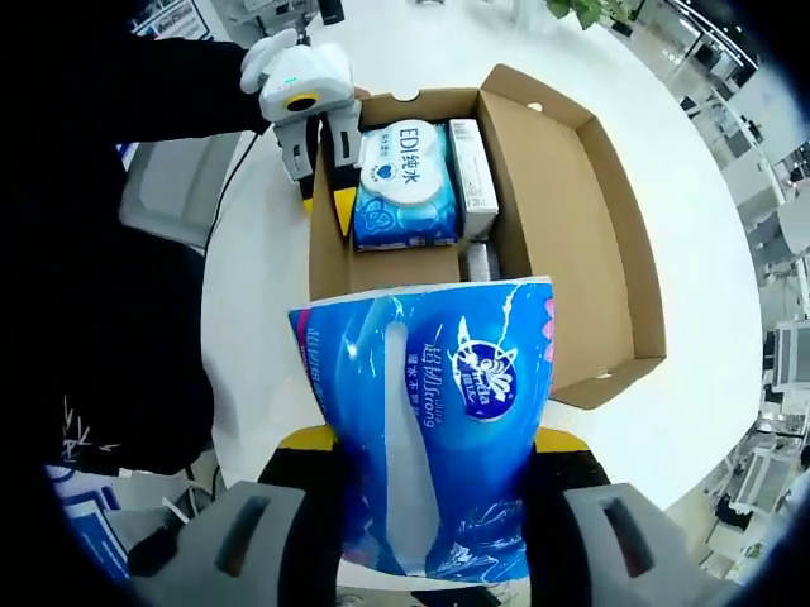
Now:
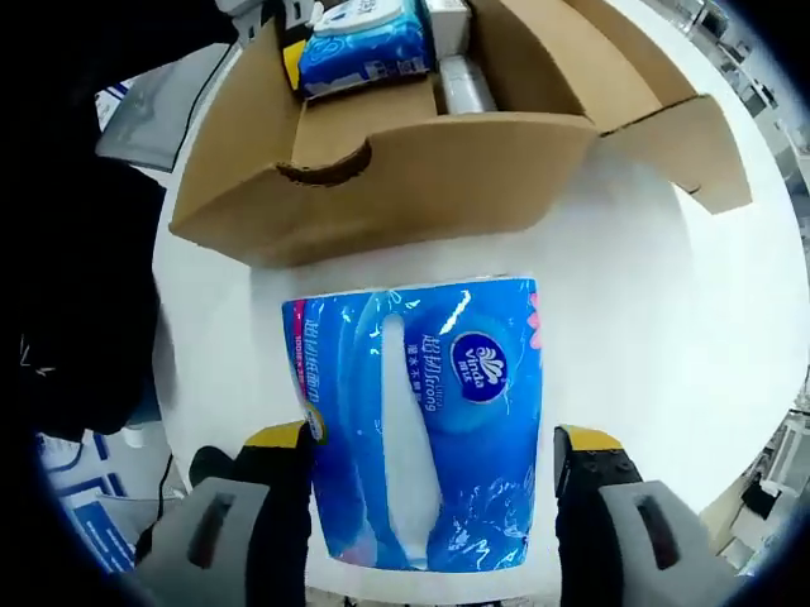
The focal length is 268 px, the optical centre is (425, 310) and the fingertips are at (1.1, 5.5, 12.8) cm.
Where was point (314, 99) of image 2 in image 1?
[362, 251]
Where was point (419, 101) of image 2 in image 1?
[446, 272]
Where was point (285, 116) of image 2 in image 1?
[341, 266]
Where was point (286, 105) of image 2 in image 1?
[340, 253]
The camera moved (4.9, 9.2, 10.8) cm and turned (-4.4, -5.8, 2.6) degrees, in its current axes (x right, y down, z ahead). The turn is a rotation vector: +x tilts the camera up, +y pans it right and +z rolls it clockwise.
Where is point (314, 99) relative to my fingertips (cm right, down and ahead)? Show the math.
Match in image 1: (362, 251)
Lens distortion: too large to triangulate
Depth by eye ≈ 15.5 cm
Right of the camera ≈ -9.2 cm
Down from the camera ≈ -17.5 cm
From the fingertips = (right, down, depth) − fingertips = (-9.2, -17.5, 15.5) − (1.1, 5.5, 12.8) = (-10.3, -23.0, 2.7) cm
Is that point where the fingertips would close? no
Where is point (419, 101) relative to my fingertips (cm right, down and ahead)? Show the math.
Match in image 1: (446, 272)
Lens distortion: too large to triangulate
Depth by eye ≈ 14.9 cm
Right of the camera ≈ -0.5 cm
Down from the camera ≈ -15.0 cm
From the fingertips = (right, down, depth) − fingertips = (-0.5, -15.0, 14.9) − (1.1, 5.5, 12.8) = (-1.6, -20.5, 2.1) cm
Is that point where the fingertips would close? no
